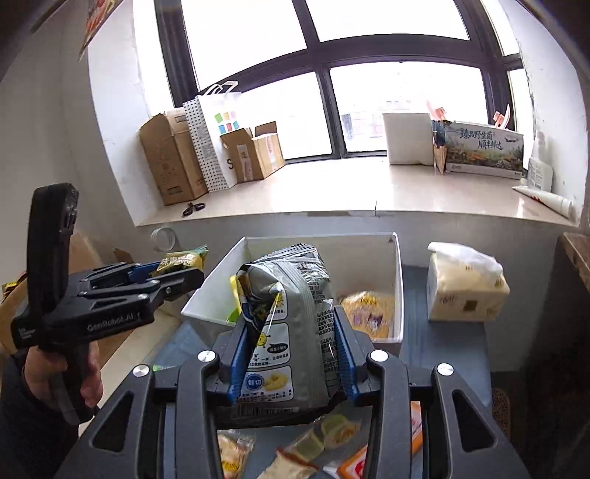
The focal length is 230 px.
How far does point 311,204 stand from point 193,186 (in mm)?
557

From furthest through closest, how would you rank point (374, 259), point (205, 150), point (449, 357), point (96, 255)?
1. point (96, 255)
2. point (205, 150)
3. point (374, 259)
4. point (449, 357)

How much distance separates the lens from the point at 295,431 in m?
0.227

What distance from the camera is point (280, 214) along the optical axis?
49.5 cm

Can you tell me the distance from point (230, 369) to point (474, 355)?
357 mm

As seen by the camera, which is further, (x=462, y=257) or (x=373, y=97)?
(x=373, y=97)

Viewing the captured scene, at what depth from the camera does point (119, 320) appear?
0.109 m

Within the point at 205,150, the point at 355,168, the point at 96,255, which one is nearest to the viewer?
the point at 355,168

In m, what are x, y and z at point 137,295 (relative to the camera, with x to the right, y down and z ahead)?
(-0.108, 0.028, 0.131)

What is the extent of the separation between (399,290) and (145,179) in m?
1.033

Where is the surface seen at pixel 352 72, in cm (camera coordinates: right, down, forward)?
(24.7, -73.7, 67.0)

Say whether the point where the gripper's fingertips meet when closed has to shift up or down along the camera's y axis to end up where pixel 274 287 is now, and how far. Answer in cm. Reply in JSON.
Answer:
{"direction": "up", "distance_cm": 2.2}

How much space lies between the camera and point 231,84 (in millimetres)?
708

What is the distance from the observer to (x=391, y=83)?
0.641m

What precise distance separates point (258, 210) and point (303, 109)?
62.8 centimetres

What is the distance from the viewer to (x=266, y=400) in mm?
74

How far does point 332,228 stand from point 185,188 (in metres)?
0.657

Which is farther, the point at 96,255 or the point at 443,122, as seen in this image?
the point at 96,255

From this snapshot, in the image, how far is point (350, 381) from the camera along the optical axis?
0.066m

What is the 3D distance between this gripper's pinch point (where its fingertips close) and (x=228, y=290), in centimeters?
29.3

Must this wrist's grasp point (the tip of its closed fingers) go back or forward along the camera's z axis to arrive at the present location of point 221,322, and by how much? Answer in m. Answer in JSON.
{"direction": "forward", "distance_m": 0.133}

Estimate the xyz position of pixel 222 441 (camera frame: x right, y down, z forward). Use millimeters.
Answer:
(-88, 241, 209)

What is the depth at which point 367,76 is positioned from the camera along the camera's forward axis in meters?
0.657

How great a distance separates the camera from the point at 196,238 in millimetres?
660

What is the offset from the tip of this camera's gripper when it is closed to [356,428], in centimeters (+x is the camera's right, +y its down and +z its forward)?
(7.5, 16.6, 7.0)

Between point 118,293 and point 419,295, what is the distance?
1.424 feet
